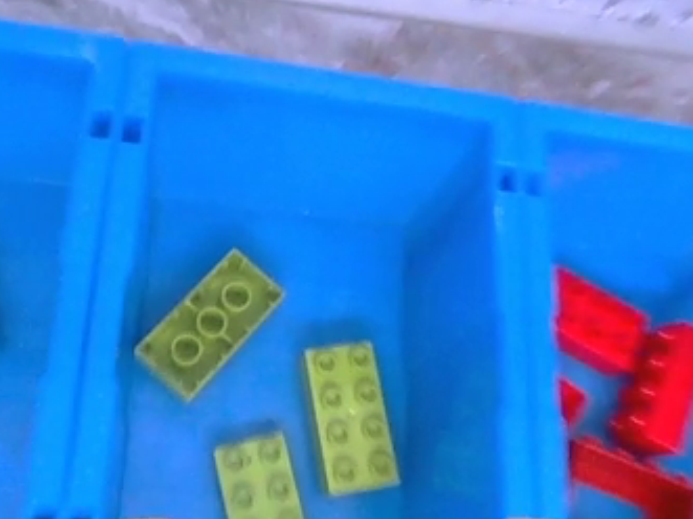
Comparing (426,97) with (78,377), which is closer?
(78,377)

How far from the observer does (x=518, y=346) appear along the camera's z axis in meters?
0.294

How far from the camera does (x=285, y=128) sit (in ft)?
1.094

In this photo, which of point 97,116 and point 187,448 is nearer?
point 97,116

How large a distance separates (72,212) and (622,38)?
0.384 metres

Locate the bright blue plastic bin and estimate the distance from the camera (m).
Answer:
(317, 151), 0.350 m

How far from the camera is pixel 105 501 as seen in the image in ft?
0.886

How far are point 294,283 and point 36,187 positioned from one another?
0.418 ft

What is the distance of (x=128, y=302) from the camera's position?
28.6cm

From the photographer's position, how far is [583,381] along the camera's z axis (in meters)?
0.413

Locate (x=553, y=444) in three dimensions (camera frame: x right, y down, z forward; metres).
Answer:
(0.071, 0.064, 0.284)

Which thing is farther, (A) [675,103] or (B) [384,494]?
(A) [675,103]

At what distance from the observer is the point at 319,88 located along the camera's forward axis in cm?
31.0

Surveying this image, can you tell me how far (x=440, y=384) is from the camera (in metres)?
0.347

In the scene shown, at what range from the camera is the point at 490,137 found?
0.322 m

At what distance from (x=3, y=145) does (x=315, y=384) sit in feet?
0.552

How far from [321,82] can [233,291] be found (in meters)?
0.108

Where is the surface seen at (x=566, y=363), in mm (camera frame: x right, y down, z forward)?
(110, 52, 414)
